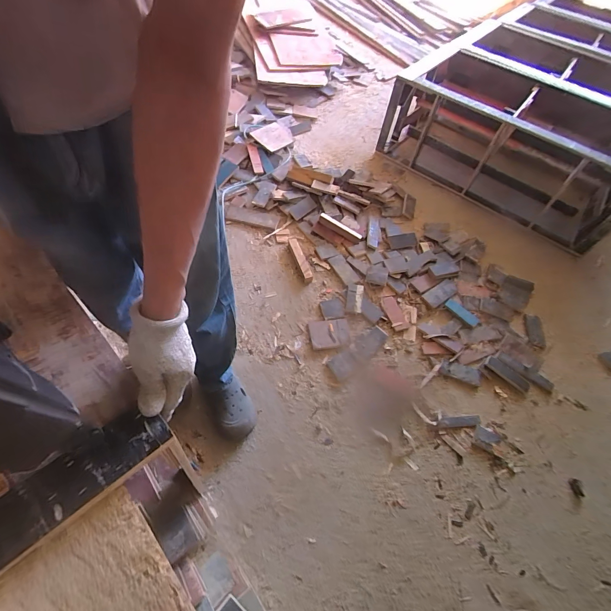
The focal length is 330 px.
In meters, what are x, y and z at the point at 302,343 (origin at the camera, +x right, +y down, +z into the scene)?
(-0.013, 0.138, 1.203)

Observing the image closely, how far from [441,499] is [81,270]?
1.07 m

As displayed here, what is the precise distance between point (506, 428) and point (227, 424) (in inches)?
35.13

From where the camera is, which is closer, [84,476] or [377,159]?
[84,476]

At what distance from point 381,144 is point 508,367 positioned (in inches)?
53.38

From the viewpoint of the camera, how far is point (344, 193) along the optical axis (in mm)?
1623

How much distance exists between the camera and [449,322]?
4.193ft

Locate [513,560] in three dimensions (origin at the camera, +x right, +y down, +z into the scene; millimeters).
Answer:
(558, 685, 883)

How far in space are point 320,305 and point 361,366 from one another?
300 mm

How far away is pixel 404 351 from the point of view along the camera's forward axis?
120.7 cm

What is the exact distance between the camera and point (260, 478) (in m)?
0.95

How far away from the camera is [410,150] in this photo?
71.42 inches

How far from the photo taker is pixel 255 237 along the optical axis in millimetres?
1492

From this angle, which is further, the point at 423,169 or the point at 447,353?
the point at 423,169

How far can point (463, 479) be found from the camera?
98.1cm

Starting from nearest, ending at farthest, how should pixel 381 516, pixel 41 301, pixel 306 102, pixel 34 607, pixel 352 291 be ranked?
1. pixel 34 607
2. pixel 41 301
3. pixel 381 516
4. pixel 352 291
5. pixel 306 102

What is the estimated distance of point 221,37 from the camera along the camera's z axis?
0.25 metres

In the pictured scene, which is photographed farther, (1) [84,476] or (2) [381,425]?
(2) [381,425]

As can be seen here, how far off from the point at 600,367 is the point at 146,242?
192.3 centimetres

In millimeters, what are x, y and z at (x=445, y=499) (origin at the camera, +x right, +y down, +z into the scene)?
(408, 564, 954)

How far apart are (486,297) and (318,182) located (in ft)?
3.08

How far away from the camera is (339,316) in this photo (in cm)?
125.9

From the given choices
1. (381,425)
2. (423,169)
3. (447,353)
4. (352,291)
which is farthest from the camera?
(423,169)
